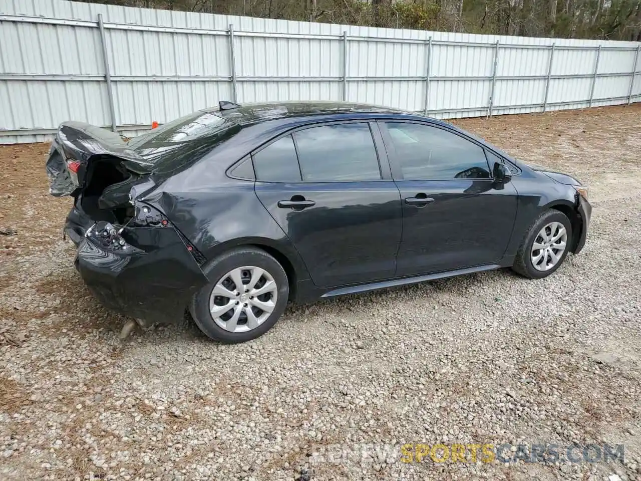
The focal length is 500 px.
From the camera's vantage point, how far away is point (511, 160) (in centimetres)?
436

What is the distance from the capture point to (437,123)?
13.3 feet

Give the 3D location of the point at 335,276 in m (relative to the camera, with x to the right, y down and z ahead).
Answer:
(0.11, 0.27, 3.66)

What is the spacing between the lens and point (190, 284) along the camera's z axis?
3.08 m

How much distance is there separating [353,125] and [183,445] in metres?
2.45

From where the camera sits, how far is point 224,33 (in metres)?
10.9

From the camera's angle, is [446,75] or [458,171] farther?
[446,75]

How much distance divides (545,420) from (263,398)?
1615 mm

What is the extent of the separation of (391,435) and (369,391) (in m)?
0.39

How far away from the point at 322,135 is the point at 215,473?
2310mm

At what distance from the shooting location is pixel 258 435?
263cm

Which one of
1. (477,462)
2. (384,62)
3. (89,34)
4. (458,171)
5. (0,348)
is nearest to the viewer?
(477,462)

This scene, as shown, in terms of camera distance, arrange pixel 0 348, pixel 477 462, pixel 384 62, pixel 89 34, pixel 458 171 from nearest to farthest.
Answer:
1. pixel 477 462
2. pixel 0 348
3. pixel 458 171
4. pixel 89 34
5. pixel 384 62

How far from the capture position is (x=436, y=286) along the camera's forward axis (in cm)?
447

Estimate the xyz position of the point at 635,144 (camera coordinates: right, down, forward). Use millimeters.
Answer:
(8132, -2478, 12797)

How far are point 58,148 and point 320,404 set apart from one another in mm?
2790

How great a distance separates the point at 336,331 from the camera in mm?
3684

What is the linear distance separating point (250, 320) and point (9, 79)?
8.40 meters

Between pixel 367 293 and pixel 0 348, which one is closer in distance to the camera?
pixel 0 348

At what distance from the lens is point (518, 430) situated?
107 inches

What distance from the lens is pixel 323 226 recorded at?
11.4 feet

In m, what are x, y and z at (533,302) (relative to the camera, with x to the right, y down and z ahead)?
(1.82, 0.53, 4.22)
